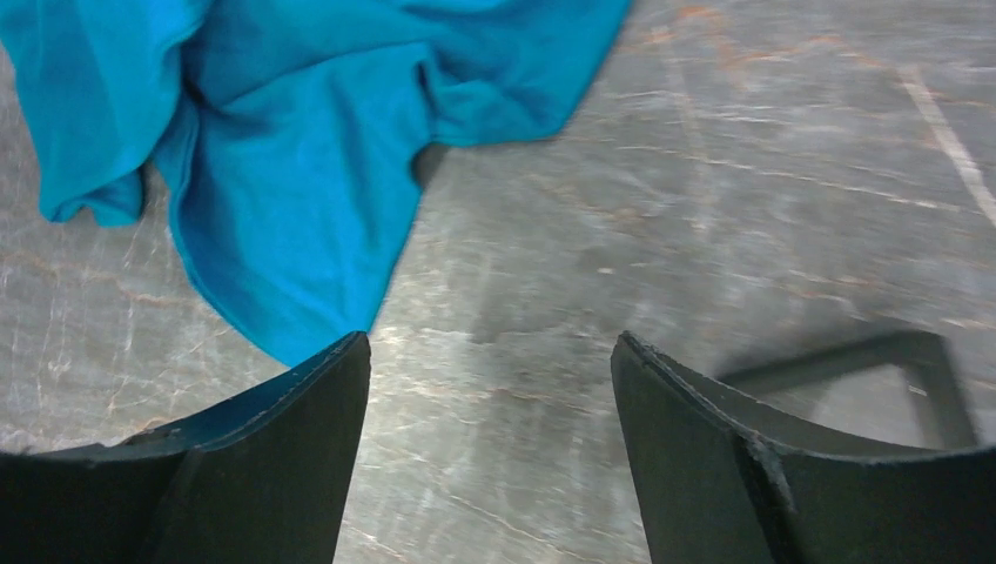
(1) Straight-line distance, gripper fingertips to the blue garment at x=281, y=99 in centimetres?
Solution: 13.4 cm
